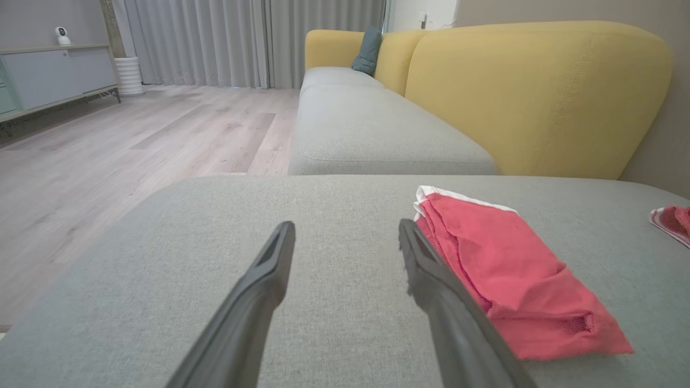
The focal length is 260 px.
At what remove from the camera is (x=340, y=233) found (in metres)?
0.321

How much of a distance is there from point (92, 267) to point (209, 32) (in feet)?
12.465

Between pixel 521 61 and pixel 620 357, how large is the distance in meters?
0.744

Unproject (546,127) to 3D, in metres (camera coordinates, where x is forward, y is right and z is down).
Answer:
(0.622, 0.489, -0.190)

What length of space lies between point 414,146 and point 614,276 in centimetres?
49.8

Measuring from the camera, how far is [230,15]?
3.017 metres

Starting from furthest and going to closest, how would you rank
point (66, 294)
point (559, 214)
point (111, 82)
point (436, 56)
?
point (111, 82)
point (436, 56)
point (559, 214)
point (66, 294)

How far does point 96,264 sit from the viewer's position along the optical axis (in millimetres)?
280

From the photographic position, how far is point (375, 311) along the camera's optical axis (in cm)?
23.4

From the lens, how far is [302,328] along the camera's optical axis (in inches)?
8.61

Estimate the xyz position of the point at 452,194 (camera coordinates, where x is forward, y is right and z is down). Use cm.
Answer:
(28.9, 11.8, -1.3)

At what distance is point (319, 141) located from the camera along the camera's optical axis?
69.5cm

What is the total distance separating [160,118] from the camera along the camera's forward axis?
2.015 meters

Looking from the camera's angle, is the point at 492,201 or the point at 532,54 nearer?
the point at 492,201

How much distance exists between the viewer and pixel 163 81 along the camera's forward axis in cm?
329.3

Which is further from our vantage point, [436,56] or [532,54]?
[436,56]

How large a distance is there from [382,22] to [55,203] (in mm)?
3560

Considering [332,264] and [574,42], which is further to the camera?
[574,42]

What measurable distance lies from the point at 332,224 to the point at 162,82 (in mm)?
4108

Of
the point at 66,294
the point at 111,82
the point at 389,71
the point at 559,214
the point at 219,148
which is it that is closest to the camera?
the point at 66,294

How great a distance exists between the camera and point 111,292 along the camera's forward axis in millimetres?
245

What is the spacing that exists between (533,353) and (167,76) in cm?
428.8

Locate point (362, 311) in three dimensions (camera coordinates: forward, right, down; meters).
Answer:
(0.234, 0.016, 0.094)
